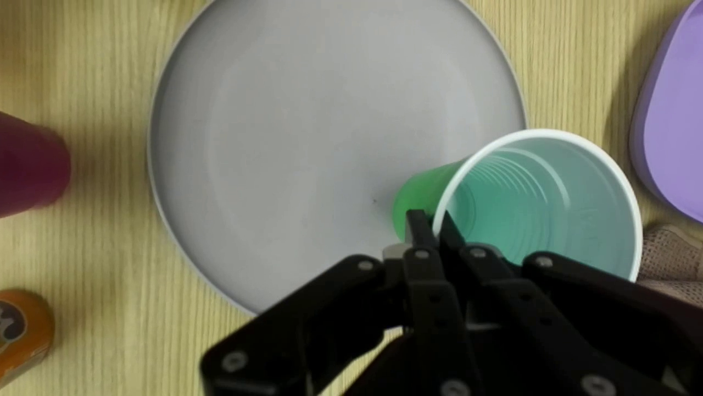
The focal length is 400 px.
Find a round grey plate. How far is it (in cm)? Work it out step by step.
Position in the image: (328, 95)
Endpoints: (155, 195), (492, 37)
Apparent span = √((492 - 155)² + (195 - 37)²) = 372 px
Real span ≈ 26.9 cm
Distance = focal length · real span / apparent span = 400 · 26.9 / 372 = 28.9 cm
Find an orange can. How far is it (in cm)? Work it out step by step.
Position in the image: (25, 311)
Endpoints: (27, 291), (27, 369)
Apparent span = 369 - 291 = 78 px
Real span ≈ 4.9 cm
Distance = focal length · real span / apparent span = 400 · 4.9 / 78 = 25.1 cm
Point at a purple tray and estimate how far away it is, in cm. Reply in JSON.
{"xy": [667, 124], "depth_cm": 32.3}
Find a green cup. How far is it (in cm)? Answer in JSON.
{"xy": [535, 196], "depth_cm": 20.6}
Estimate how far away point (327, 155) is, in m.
0.292
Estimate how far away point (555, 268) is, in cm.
11.8
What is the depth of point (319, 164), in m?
0.291
